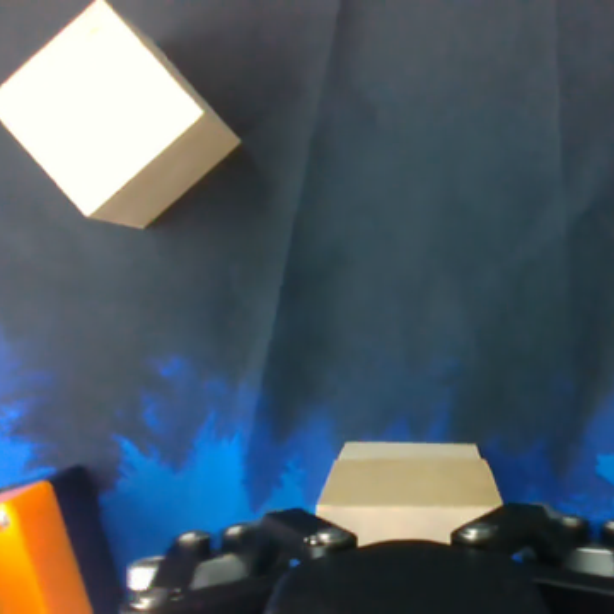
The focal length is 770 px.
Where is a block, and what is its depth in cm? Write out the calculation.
Pixel: (111, 121)
Edges: (51, 176), (173, 67)
Size in pixels = √((173 - 51)² + (176 - 67)²) = 164 px
Real size ≈ 6.2 cm
Depth = focal length × real size / size in pixels = 770 × 6.2 / 164 = 29.1 cm
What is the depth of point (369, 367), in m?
0.35
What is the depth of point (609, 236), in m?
0.35
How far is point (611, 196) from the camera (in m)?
0.35
